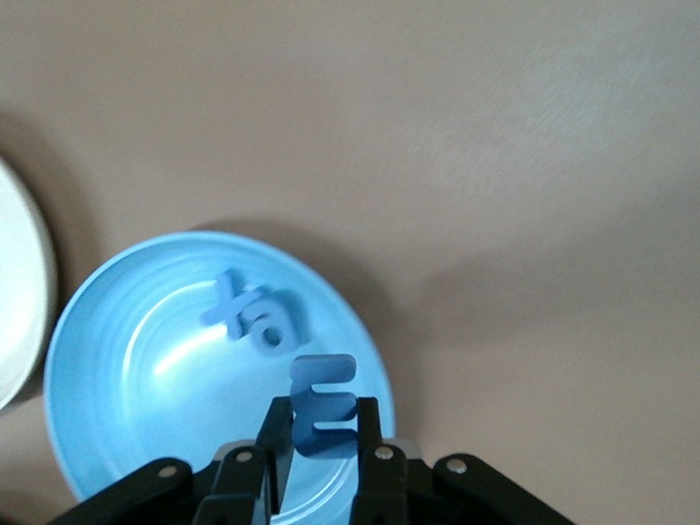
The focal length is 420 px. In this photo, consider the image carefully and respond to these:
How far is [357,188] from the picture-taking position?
0.731ft

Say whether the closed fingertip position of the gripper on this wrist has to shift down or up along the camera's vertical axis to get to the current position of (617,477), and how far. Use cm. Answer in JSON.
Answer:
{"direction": "down", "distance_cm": 5.2}

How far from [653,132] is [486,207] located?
0.084m

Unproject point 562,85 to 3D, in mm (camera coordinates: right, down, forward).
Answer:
(101, -86, 202)

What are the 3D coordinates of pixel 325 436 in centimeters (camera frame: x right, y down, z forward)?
(-0.9, 5.8, 14.1)

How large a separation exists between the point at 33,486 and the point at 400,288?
0.284m

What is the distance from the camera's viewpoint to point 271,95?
224 millimetres

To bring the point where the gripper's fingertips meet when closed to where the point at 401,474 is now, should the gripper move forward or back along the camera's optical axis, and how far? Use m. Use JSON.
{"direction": "back", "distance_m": 0.056}

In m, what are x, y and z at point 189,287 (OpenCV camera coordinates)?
(-0.092, 0.013, 0.239)

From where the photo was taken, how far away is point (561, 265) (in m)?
0.212

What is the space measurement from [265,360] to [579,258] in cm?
17.4

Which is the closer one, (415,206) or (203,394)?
(415,206)

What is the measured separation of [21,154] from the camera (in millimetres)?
251

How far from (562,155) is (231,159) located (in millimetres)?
171

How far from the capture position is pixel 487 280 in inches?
8.59

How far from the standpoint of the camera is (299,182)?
0.227 m

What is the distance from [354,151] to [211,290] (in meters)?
0.110

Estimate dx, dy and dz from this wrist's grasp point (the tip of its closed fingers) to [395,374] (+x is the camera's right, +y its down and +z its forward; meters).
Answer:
(0.034, 0.001, 0.068)

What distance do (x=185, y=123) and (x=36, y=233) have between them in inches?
4.04

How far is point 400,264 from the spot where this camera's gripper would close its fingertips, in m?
0.092

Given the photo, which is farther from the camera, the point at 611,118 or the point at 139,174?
the point at 139,174

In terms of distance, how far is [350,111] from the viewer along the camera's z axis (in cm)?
21.9

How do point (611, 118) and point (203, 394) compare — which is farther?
point (203, 394)

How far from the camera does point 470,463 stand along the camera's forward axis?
4.26 inches

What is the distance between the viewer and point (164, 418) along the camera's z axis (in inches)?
9.96
